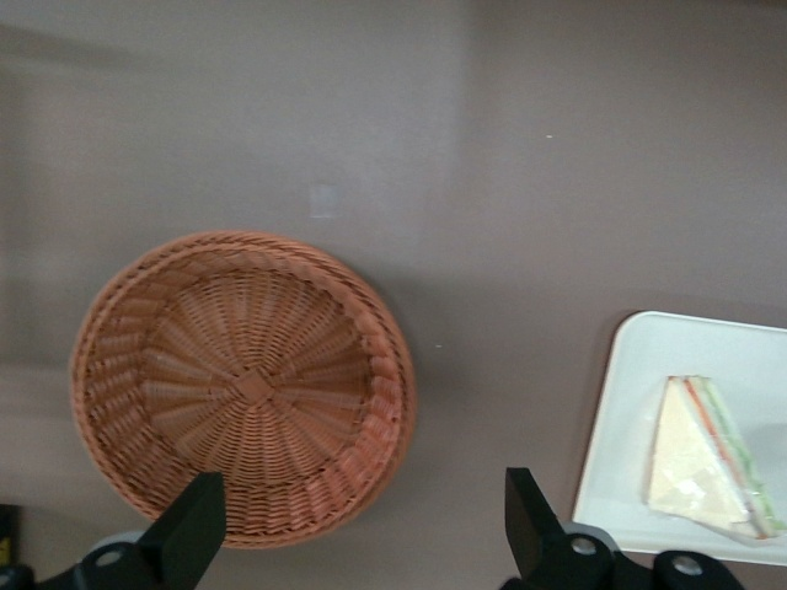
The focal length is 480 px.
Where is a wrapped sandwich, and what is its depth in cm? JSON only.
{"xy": [712, 459], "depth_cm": 43.4}
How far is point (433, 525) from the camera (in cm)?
51.1
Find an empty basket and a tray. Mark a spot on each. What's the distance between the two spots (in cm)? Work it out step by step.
Empty basket: pixel (240, 387), depth ≈ 45.9 cm
Tray: pixel (615, 467), depth ≈ 50.5 cm
Offset across the image ≈ 39.5 cm
Depth offset = 50.5 - 45.9 = 4.6 cm
Distance = sqrt(offset across the image^2 + depth offset^2) = sqrt(39.5^2 + 4.6^2) = 39.8 cm
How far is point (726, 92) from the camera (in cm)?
44.2
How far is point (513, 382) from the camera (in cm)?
48.5
